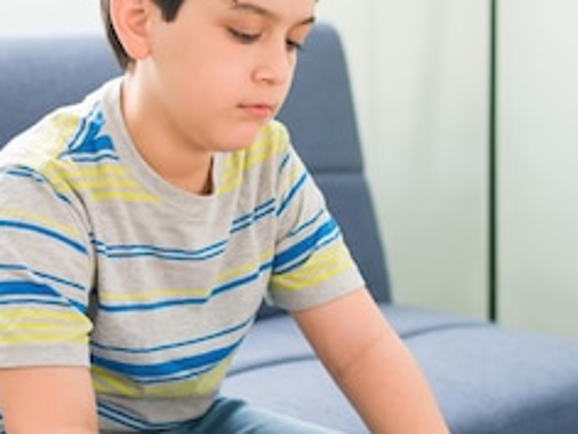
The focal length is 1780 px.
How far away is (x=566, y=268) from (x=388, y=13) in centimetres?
59

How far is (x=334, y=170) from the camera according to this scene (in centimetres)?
274

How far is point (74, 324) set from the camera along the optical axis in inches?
60.3

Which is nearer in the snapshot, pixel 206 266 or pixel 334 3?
pixel 206 266

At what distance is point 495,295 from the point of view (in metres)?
3.49

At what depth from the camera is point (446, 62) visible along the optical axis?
335 cm

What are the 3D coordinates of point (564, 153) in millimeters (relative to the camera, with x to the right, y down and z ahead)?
(513, -119, 3315)

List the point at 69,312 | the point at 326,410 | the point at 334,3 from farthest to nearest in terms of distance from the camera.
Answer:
the point at 334,3
the point at 326,410
the point at 69,312

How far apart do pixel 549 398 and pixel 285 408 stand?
14.2 inches

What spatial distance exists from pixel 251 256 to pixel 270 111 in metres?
0.18

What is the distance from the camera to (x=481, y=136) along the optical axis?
3.44 meters

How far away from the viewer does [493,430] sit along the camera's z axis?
2179mm

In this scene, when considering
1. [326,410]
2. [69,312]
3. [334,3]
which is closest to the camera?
[69,312]

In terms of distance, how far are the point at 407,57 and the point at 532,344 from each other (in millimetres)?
917

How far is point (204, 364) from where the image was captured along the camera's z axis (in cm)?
171

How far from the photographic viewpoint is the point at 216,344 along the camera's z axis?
1.70 m

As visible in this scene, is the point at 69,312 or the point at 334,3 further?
the point at 334,3

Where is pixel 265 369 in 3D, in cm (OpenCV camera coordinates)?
(-3, 20, 237)

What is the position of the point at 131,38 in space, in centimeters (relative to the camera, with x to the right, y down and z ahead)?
(-15, -16, 165)

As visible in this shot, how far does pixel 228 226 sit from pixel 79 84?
836 mm

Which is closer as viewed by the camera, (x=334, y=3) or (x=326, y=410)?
(x=326, y=410)

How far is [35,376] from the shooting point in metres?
1.51

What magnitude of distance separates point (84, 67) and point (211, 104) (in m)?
0.95
